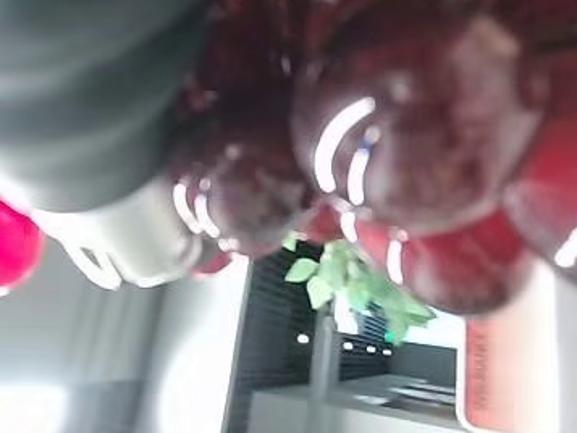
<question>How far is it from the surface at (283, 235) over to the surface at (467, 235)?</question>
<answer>29 mm</answer>
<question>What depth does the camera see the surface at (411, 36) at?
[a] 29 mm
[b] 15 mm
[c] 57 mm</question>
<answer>c</answer>
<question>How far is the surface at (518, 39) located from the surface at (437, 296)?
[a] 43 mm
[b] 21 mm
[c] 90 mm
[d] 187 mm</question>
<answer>a</answer>
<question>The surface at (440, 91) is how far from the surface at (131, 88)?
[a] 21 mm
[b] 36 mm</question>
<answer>b</answer>
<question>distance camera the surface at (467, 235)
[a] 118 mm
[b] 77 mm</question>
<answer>b</answer>
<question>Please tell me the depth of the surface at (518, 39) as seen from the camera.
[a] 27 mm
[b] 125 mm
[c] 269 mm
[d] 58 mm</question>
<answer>d</answer>
